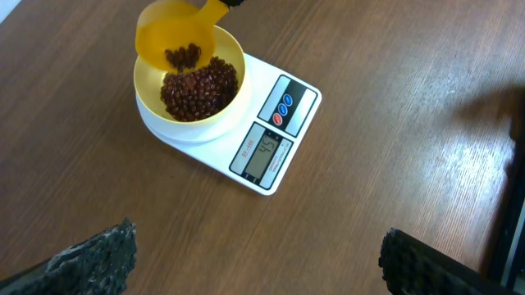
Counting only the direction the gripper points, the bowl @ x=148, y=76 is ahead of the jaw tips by 23 cm.
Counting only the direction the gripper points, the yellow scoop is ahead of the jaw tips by 17 cm.
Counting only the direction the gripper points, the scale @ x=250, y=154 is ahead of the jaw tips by 22 cm.
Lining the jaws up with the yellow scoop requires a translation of 7 cm left and 7 cm up.
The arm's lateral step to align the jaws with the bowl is 13 cm left.
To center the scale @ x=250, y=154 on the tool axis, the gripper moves 1 cm left and 8 cm down.
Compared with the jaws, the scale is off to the left.
